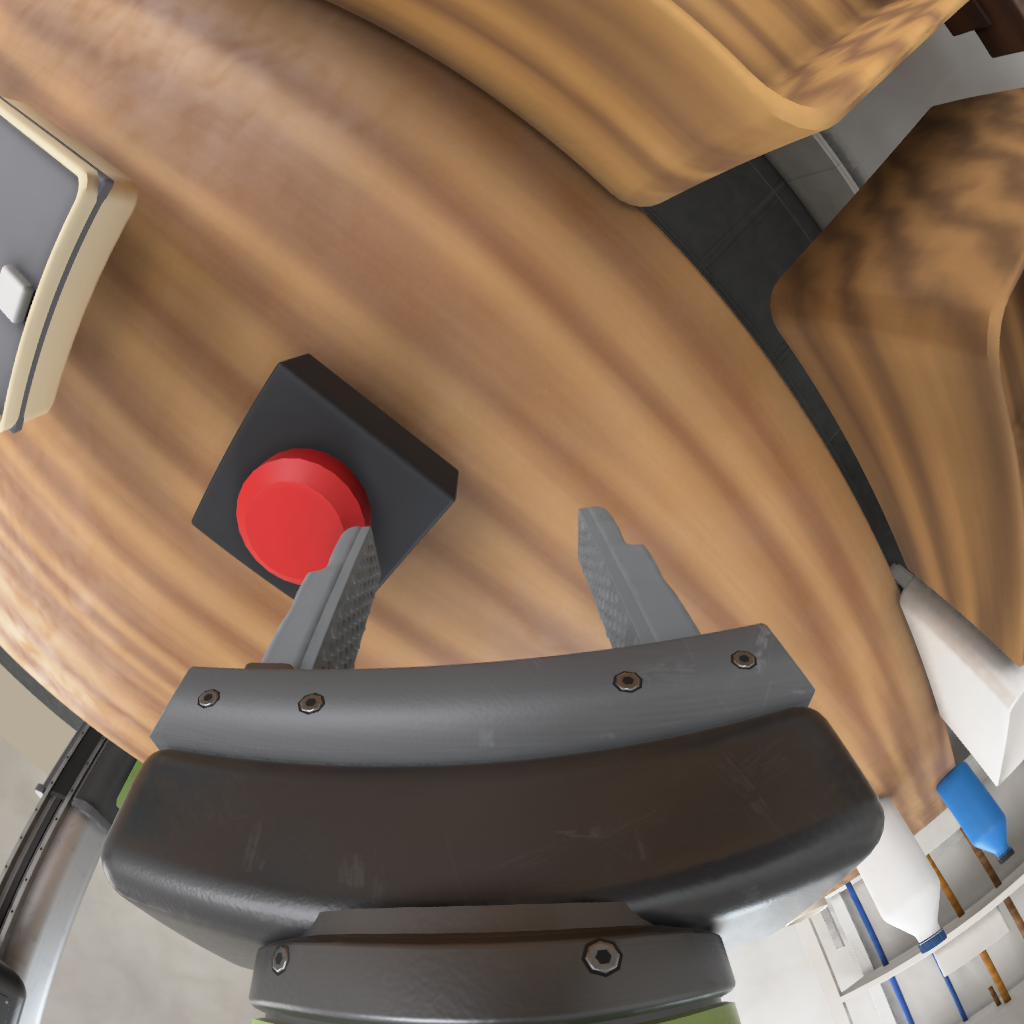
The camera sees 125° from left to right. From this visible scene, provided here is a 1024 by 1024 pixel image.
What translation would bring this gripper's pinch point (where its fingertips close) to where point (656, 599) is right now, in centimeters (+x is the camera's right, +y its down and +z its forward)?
(4.7, 1.0, -5.5)

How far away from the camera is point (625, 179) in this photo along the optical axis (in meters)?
0.16

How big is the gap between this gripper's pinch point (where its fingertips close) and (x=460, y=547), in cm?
9.8

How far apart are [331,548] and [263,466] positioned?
1.62 inches

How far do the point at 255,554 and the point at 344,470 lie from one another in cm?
5.2

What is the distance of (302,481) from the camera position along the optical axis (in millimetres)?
159

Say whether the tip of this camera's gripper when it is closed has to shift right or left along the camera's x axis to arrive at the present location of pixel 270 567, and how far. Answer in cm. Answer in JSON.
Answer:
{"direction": "left", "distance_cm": 8.5}

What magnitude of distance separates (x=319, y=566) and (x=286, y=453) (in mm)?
46

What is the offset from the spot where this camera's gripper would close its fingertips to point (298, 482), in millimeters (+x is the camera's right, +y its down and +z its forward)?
(-65, -21, -4)

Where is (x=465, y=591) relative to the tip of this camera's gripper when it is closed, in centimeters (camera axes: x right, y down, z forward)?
(-1.5, 3.6, 10.9)

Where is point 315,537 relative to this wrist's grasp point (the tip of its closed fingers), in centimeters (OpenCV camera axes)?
(-6.2, -0.1, 0.5)

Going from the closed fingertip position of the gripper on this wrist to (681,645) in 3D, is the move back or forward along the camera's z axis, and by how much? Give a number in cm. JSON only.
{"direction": "back", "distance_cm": 8.8}

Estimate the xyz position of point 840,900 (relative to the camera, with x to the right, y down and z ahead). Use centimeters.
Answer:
(135.2, 159.9, 111.9)

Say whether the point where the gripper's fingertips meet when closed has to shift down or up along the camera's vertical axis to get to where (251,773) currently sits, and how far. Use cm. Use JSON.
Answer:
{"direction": "down", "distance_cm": 2.6}

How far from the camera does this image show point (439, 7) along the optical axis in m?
0.10

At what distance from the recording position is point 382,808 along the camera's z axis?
0.161 ft

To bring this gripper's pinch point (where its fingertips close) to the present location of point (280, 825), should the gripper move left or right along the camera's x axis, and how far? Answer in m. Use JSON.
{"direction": "left", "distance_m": 0.017}

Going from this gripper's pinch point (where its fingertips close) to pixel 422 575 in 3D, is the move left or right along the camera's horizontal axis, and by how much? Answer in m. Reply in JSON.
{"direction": "left", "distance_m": 0.039}

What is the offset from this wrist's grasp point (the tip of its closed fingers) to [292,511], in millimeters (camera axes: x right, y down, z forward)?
(-70, -11, 0)

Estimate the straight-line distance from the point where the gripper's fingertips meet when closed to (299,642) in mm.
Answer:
77
